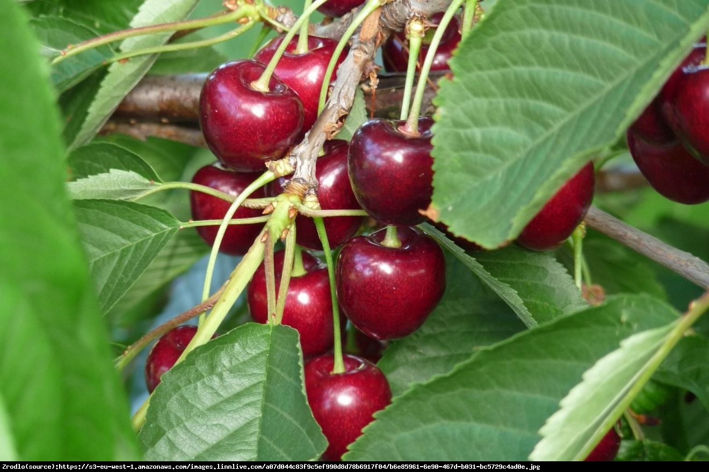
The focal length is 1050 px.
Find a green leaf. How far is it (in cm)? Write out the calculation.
Position in the image: (503, 389)
Opposite edges: (347, 457), (662, 304)
Apparent span = √((662 − 347)² + (457 − 304)²) = 350 px
Physical span ≈ 7.0 cm
Depth = focal length × physical span ÷ apparent span = 1050 × 7.0 ÷ 350 = 21.0 cm
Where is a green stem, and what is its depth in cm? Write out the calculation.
Position in the image: (156, 30)
Opposite edges: (52, 59), (255, 10)
Apparent span = √((255 − 52)² + (59 − 10)²) = 209 px
Physical span ≈ 5.4 cm
Depth = focal length × physical span ÷ apparent span = 1050 × 5.4 ÷ 209 = 27.1 cm
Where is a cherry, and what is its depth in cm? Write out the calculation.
Position in the image: (389, 282)
Opposite edges: (345, 314), (440, 248)
Apparent span = √((440 − 345)² + (314 − 248)²) = 116 px
Physical span ≈ 2.8 cm
Depth = focal length × physical span ÷ apparent span = 1050 × 2.8 ÷ 116 = 25.3 cm
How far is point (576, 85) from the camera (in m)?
0.213
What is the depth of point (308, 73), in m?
0.265
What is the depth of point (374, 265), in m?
0.247
